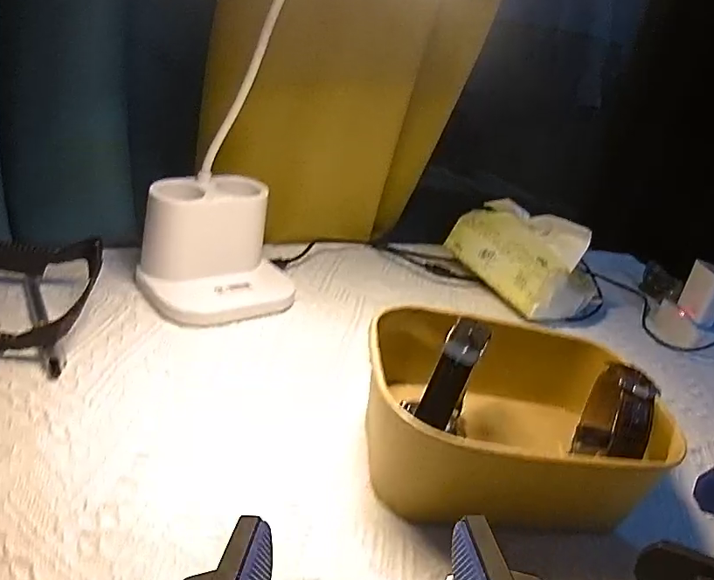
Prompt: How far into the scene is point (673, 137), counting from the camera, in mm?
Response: approx. 898 mm

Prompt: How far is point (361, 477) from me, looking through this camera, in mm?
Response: approx. 244 mm

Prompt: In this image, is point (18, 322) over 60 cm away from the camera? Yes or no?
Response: no

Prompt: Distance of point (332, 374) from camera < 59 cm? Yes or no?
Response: yes

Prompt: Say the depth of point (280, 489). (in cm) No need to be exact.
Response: approx. 23 cm

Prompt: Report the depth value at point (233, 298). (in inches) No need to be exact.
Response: approx. 14 in

